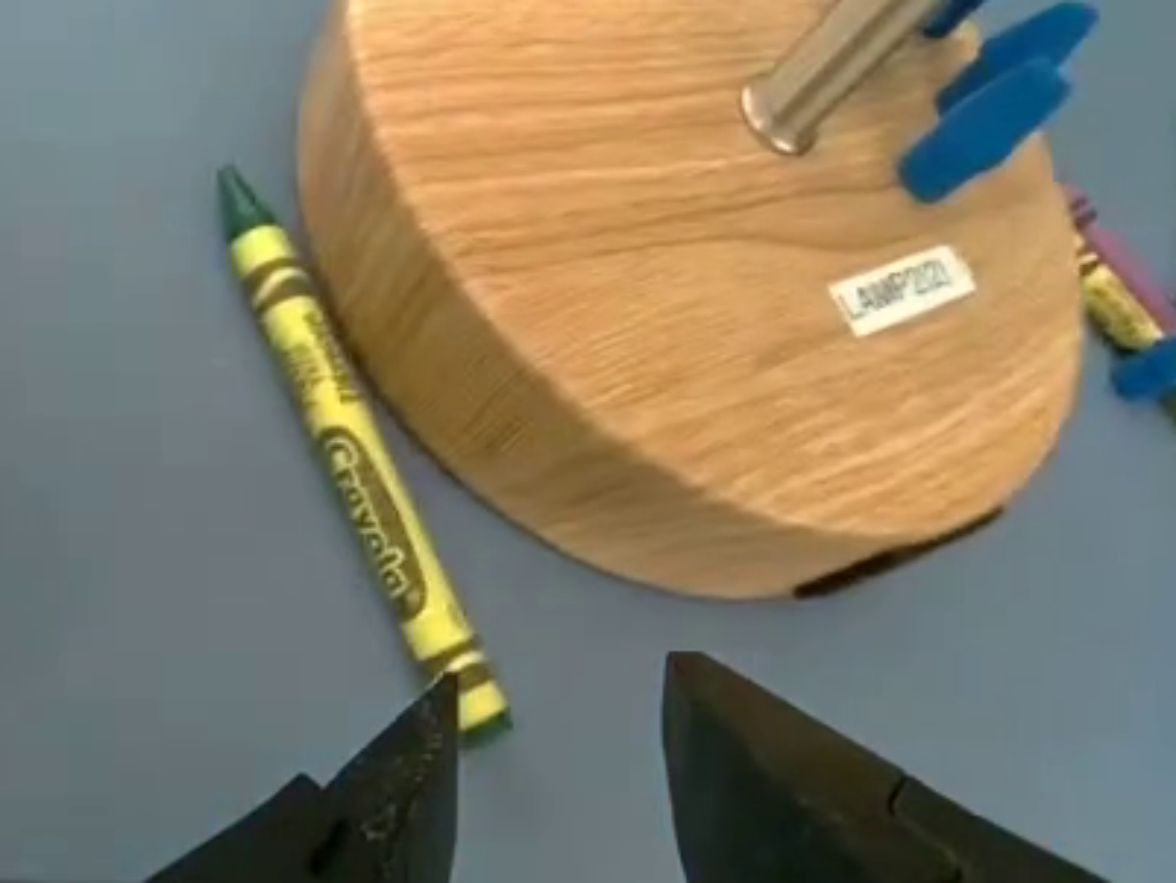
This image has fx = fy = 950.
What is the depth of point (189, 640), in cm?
12.1
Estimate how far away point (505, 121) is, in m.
0.13
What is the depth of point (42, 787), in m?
0.11
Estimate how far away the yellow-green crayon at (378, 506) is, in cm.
13.6
